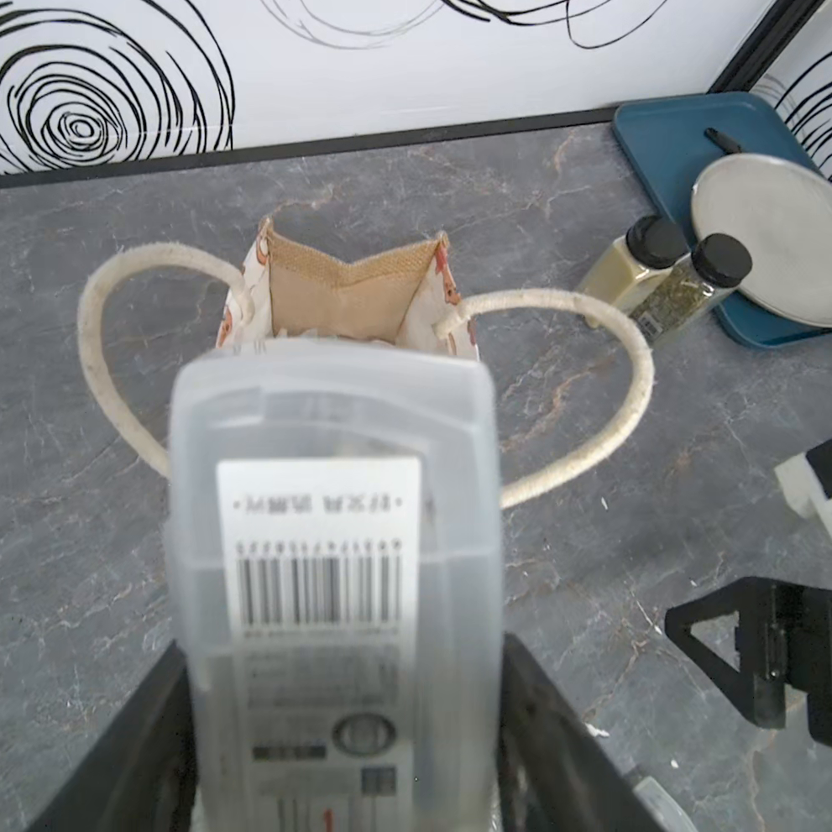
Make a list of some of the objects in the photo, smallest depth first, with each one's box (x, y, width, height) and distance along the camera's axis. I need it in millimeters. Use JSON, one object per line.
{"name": "spice jar", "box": [632, 233, 119, 114], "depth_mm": 445}
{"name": "spice jar", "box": [578, 215, 111, 98], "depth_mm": 461}

